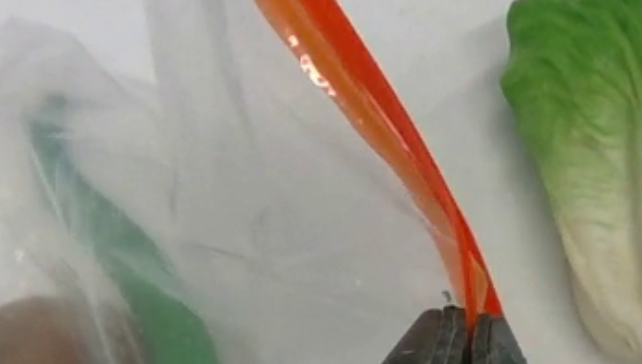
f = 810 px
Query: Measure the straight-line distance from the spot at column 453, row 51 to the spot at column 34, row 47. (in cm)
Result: 18.2 cm.
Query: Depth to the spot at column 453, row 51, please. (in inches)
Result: 15.3 in.
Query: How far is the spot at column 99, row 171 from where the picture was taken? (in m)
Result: 0.352 m.
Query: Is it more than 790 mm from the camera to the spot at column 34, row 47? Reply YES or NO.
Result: NO.
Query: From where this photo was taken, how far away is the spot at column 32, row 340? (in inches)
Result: 12.4 in.
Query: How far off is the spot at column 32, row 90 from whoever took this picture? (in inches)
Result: 14.4 in.
